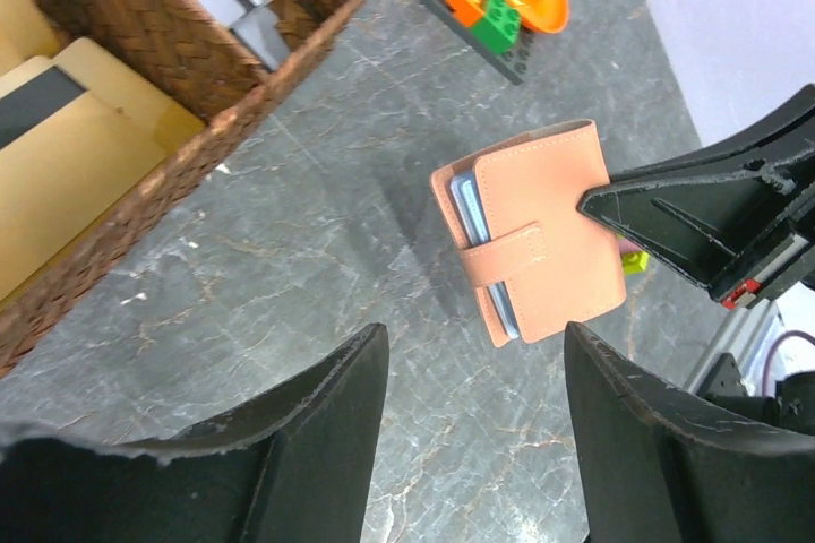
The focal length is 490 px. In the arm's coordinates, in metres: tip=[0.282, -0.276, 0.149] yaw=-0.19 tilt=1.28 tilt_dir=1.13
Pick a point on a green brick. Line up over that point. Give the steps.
Green brick: pixel (495, 28)
Going straight down, the gripper lands at: (306, 371)
Error right in the picture: about 0.102 m
Error up in the picture: about 0.255 m
Picture right, in the arm's axes = (cos(yaw), sin(yaw)) = (cos(-0.19), sin(-0.19)) = (0.982, -0.189)
Picture up, in the arm's axes = (-sin(yaw), cos(yaw)) = (0.189, 0.982)
Move = error right * picture right + error up * picture up = 0.102 * (0.982, -0.189) + 0.255 * (0.189, 0.982) = (0.148, 0.231) m
Target = tip + move = (0.282, -0.276) + (0.148, 0.231) = (0.430, -0.045) m
Length of the move = sqrt(0.148^2 + 0.231^2) = 0.274 m
Already lined up (within 0.02 m)? 0.274 >= 0.02, so no
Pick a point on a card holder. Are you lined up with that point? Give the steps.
Card holder: pixel (551, 253)
Going straight down, the gripper lands at: (306, 371)
Error right in the picture: about 0.087 m
Error up in the picture: about 0.057 m
Picture right, in the arm's axes = (cos(yaw), sin(yaw)) = (cos(-0.19), sin(-0.19)) = (0.982, -0.189)
Picture up, in the arm's axes = (-sin(yaw), cos(yaw)) = (0.189, 0.982)
Move = error right * picture right + error up * picture up = 0.087 * (0.982, -0.189) + 0.057 * (0.189, 0.982) = (0.096, 0.040) m
Target = tip + move = (0.282, -0.276) + (0.096, 0.040) = (0.378, -0.236) m
Length of the move = sqrt(0.096^2 + 0.040^2) = 0.104 m
Lined up (within 0.02 m)? 0.104 >= 0.02, so no
